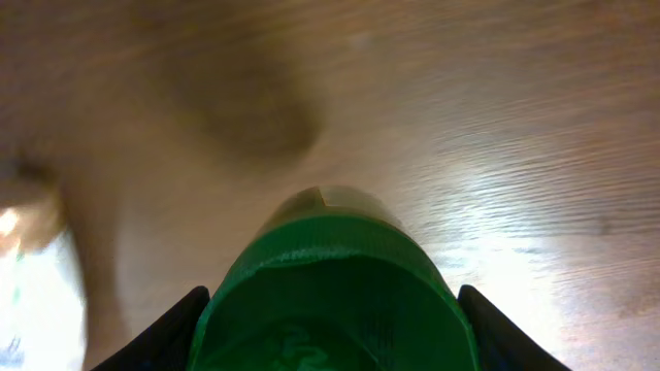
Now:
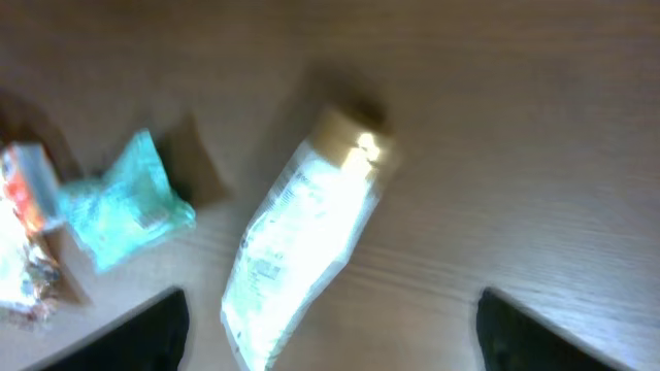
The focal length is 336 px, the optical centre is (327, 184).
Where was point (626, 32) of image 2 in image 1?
[198, 30]
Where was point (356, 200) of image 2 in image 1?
[29, 278]
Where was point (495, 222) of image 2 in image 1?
[203, 233]
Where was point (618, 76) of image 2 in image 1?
[217, 72]
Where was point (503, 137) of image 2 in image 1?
[161, 158]
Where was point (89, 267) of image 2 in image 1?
out of view
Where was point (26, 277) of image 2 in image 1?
out of view
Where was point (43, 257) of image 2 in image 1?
out of view
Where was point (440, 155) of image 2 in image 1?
[120, 192]
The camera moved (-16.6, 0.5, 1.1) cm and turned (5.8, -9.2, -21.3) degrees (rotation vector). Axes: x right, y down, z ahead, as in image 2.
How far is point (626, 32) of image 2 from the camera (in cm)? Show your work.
Match in image 1: (198, 30)
Lens distortion: small
Corrected for the turn = (198, 30) rotated by (-5.8, 9.2, 21.3) degrees = (313, 50)
Shift in x = 313 - 626 = -313 px
Pixels from centre = 313 - 327 = -14 px
Depth = (focal length × move right - pixels from centre × move ahead) / shift = (336 × (-16.6) - (-14) × 1.1) / (-313) = (-5577.6 - (-15.4)) / (-313) = -5562.2 / (-313) = 17.8 cm
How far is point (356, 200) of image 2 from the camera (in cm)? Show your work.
Match in image 1: (29, 278)
Lens distortion: small
Corrected for the turn = (29, 278) rotated by (-5.8, 9.2, 21.3) degrees = (92, 206)
Shift in x = 92 - 356 = -264 px
Pixels from centre = 92 - 327 = -235 px
Depth = (focal length × move right - pixels from centre × move ahead) / shift = (336 × (-16.6) - (-235) × 1.1) / (-264) = (-5577.6 - (-258.5)) / (-264) = -5319.1 / (-264) = 20.1 cm
